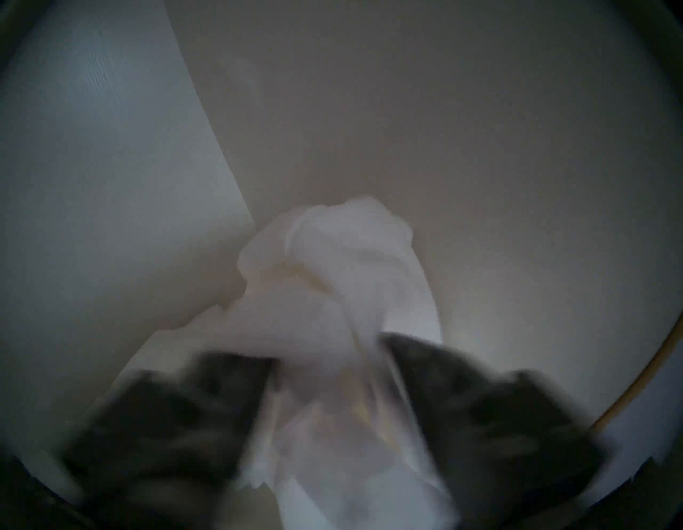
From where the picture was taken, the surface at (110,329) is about 37.0 cm away.
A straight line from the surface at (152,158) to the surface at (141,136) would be 3.4 cm long.
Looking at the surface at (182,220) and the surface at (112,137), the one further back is the surface at (182,220).
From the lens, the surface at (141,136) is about 32.1 cm away.
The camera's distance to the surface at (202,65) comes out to 28.3 cm.
